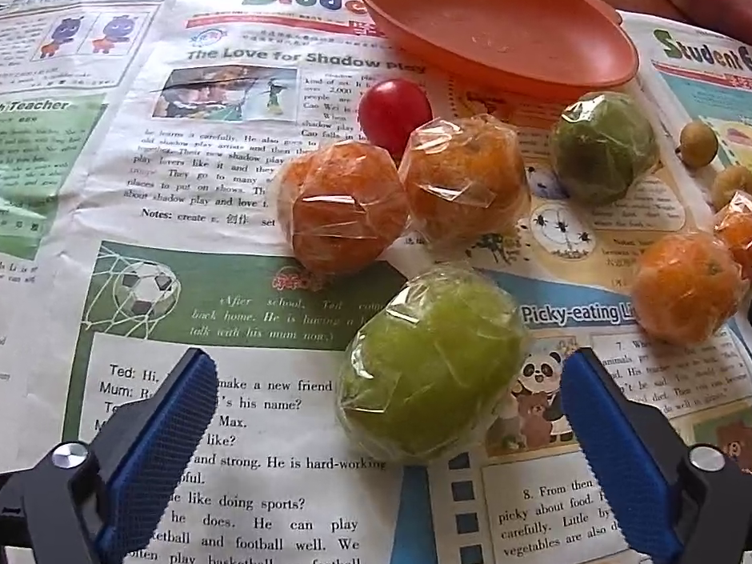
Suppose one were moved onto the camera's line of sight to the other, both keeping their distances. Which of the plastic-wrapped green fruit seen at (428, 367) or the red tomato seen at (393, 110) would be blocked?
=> the red tomato
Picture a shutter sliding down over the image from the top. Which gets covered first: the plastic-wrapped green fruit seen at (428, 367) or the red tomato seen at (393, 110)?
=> the red tomato
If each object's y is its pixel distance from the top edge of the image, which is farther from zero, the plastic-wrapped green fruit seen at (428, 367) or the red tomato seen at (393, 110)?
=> the plastic-wrapped green fruit
